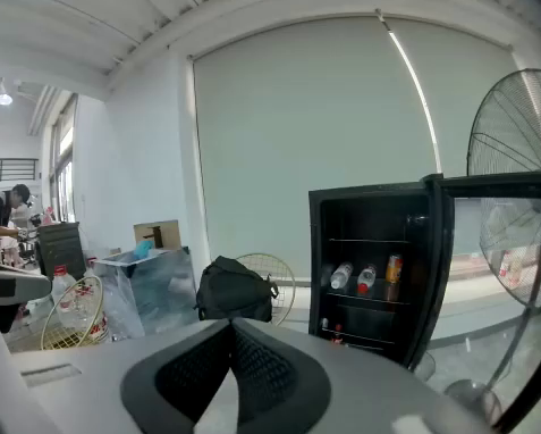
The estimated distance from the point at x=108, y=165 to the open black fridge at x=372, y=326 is 2629 mm.
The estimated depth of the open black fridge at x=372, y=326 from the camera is 737 mm.
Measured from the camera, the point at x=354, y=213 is 787 mm away.
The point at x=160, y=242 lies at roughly 1153 mm from the camera.
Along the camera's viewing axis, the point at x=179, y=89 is 1139 mm out.
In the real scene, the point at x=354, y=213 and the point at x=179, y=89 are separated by 1551 mm, point to point.
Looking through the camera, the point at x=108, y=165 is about 1353 mm away.
